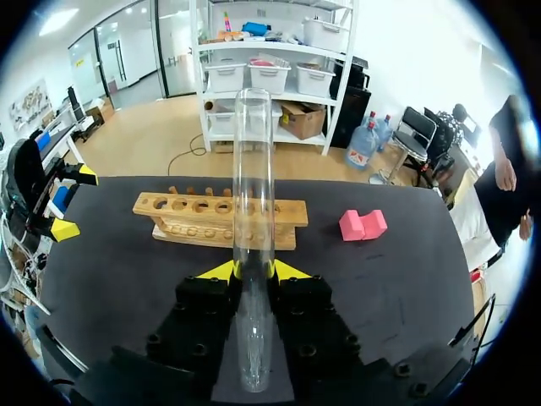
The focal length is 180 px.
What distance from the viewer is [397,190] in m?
0.37

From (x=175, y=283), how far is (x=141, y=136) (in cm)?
237.3

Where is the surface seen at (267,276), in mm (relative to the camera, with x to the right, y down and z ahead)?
(5, 44, 93)

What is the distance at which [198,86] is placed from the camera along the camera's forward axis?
3.681 ft

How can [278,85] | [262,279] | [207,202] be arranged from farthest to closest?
[278,85], [207,202], [262,279]

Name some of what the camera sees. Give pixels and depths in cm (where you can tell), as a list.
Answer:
- wooden rack (221, 222): 21.3 cm
- pink block (365, 221): 28.7 cm
- clear test tube (254, 194)

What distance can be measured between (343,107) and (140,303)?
1846 mm

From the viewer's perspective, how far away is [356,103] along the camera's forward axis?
4.403 feet

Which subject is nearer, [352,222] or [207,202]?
[207,202]

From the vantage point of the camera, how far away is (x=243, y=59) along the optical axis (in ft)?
4.35

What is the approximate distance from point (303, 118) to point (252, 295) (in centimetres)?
150.1

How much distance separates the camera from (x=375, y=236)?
279mm

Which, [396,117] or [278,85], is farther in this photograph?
[396,117]

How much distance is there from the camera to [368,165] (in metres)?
1.63

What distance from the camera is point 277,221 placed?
21.0cm

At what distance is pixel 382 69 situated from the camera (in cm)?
119.2

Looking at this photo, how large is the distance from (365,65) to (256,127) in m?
1.93

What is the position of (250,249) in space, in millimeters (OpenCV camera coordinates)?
(-5, 28, 93)
